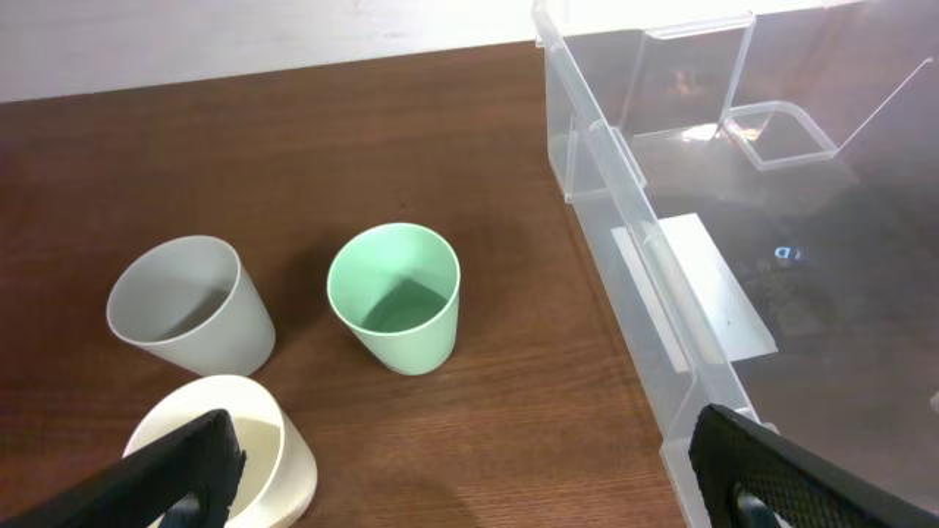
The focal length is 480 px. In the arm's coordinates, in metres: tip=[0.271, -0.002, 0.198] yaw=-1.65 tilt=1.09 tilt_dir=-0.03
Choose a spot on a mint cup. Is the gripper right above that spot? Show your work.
Mint cup: at (392, 280)
Spot straight below the gripper: below the image
Gap right in the image ~ -0.068 m
Gap up in the image ~ 0.156 m
Image right, in the arm's axes = (cos(yaw), sin(yaw)) = (cos(-1.65), sin(-1.65)) = (-0.079, -0.997)
Image up, in the arm's axes = (-sin(yaw), cos(yaw)) = (0.997, -0.079)
Move = gap right * image right + gap up * image up = -0.068 * (-0.079, -0.997) + 0.156 * (0.997, -0.079) = (0.161, 0.055) m
New position = tip + move = (0.271, -0.002) + (0.161, 0.055) = (0.432, 0.053) m
Distance to move = sqrt(0.161**2 + 0.055**2) = 0.170 m
Lined up (within 0.02 m)? 0.170 >= 0.02, so no
